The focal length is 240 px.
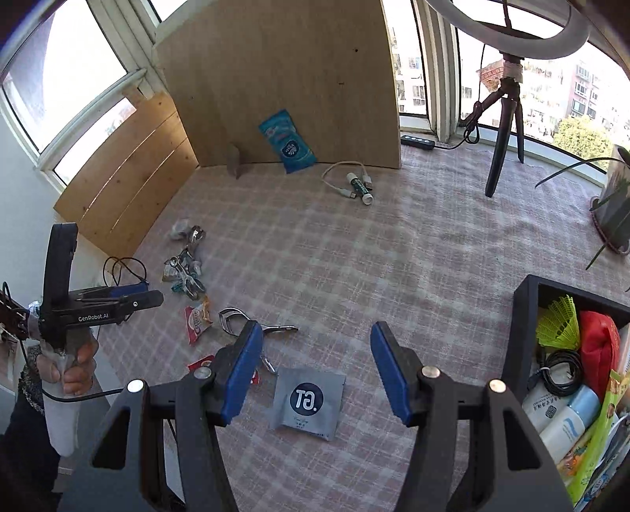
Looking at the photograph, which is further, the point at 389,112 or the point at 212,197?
the point at 212,197

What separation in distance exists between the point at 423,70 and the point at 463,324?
1.389 feet

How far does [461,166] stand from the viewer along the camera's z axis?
1.105 feet

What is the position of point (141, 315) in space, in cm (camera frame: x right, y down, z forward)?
(-34.3, 10.3, 37.6)

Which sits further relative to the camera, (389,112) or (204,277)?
(204,277)

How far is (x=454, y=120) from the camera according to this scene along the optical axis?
34.6cm

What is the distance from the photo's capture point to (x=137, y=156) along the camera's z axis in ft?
1.476

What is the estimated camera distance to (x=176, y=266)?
0.365 metres

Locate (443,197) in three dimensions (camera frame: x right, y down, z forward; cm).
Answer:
(18.9, -9.7, 31.6)

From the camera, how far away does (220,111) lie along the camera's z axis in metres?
0.425

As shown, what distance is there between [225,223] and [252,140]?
7.60 inches

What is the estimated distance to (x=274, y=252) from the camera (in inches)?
13.85

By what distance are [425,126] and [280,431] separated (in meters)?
0.555

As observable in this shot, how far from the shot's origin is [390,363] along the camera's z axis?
8.5cm

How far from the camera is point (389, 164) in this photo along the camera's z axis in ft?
1.225

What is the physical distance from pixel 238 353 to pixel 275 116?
42.6cm

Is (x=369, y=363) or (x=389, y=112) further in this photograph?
(x=389, y=112)
